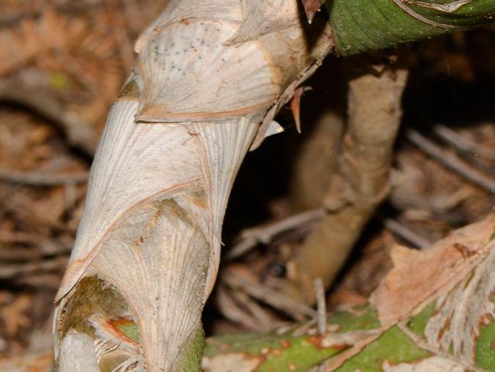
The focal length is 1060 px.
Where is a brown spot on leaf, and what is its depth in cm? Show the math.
Location: (231, 366)
Edge pixels: (203, 370), (264, 360)
Size in the image = √((264 - 203)² + (370 - 360)²) = 62 px
Actual size ≈ 2.0 cm
Depth = focal length · actual size / size in the image = 1060 · 2.0 / 62 = 34.2 cm
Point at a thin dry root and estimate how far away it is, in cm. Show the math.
Location: (353, 177)
Edge pixels: (307, 302), (400, 61)
Size in the image = √((400 - 307)² + (302 - 61)²) = 258 px
Actual size ≈ 8.8 cm
Depth = focal length · actual size / size in the image = 1060 · 8.8 / 258 = 36.2 cm
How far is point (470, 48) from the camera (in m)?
0.452
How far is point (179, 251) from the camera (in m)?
0.284
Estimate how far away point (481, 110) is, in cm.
44.4
